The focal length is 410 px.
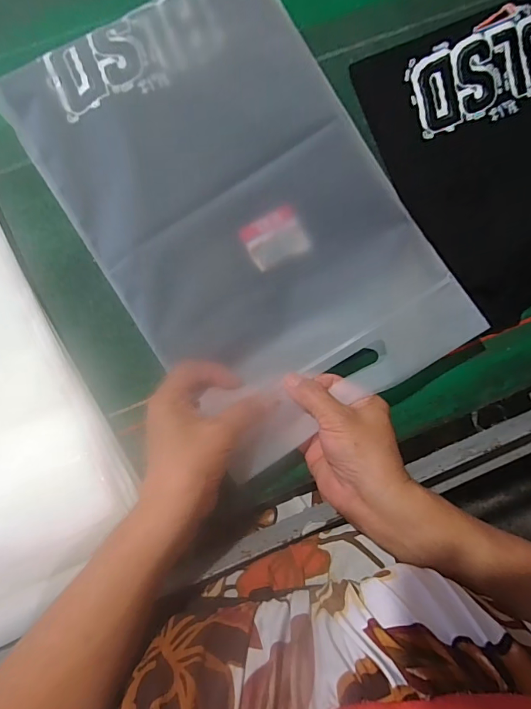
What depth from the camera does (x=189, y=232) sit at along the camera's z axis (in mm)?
339

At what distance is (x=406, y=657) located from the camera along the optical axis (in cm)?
20.5

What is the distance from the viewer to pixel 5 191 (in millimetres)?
340

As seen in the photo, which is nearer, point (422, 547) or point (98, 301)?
point (422, 547)

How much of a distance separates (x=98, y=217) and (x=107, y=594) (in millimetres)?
280

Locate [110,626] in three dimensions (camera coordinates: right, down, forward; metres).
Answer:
(-0.097, 0.169, 0.230)

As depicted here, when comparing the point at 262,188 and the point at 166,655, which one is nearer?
the point at 166,655

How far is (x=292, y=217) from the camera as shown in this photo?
0.353m

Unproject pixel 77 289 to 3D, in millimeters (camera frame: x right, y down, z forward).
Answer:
(-155, -52, 339)

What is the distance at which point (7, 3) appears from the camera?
1.212ft

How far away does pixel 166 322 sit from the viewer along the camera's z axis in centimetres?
32.7

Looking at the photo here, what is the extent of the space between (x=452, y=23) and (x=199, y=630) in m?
0.535

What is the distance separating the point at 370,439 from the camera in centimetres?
29.2

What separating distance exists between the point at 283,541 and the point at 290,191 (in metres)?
0.284

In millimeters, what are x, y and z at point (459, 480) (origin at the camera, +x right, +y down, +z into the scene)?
(183, 121, 390)

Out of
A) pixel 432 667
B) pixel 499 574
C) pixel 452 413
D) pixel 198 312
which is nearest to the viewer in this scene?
pixel 432 667

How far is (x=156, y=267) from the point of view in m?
0.333

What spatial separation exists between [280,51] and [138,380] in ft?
0.959

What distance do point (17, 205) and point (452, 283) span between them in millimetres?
362

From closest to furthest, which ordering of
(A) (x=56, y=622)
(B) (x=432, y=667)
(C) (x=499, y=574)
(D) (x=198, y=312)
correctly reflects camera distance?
(B) (x=432, y=667)
(A) (x=56, y=622)
(C) (x=499, y=574)
(D) (x=198, y=312)

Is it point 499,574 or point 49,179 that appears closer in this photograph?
point 499,574

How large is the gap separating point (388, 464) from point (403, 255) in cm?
17.0

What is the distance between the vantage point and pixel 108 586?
0.235 meters
